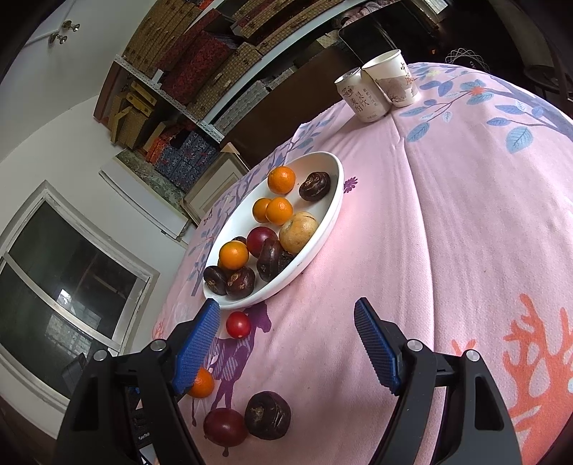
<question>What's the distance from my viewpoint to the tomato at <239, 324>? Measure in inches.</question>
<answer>Roughly 8.5 in from the viewpoint.</answer>
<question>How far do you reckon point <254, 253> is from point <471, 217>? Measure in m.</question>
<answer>Roughly 0.226 m in a straight line.</answer>
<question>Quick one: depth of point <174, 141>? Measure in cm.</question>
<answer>135.0 cm from the camera.</answer>
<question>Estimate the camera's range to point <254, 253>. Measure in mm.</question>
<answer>That's 261 mm.</answer>
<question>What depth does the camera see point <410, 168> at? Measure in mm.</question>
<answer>I'd estimate 190 mm.</answer>
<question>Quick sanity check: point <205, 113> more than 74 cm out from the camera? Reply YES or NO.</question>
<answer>YES</answer>
